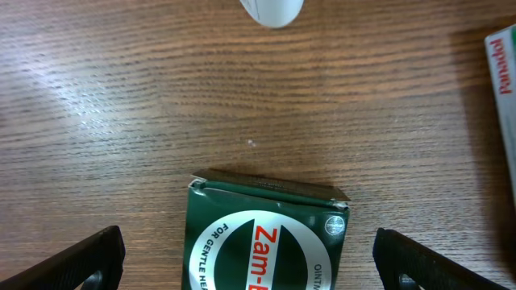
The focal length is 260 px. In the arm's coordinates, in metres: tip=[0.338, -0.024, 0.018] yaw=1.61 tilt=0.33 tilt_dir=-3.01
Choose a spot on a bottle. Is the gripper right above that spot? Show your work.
Bottle: at (272, 12)
Going straight down, the gripper lands at: (255, 237)
Gap right in the image ≈ 0.006 m
Gap up in the image ≈ 0.089 m
Image right, in the arm's axes = (cos(yaw), sin(yaw)) = (cos(1.61), sin(1.61)) = (-0.039, 0.999)
Image up, in the arm's axes = (-sin(yaw), cos(yaw)) = (-0.999, -0.039)
Move = gap right · image right + gap up · image up = 0.006 · (-0.039, 0.999) + 0.089 · (-0.999, -0.039) = (-0.089, 0.003) m
Goal = tip + move = (0.338, -0.024) + (-0.089, 0.003) = (0.249, -0.021) m
Distance to move = √((-0.089)² + 0.003²) = 0.089 m
Lined up (within 0.02 m)? 0.089 ≥ 0.02, so no
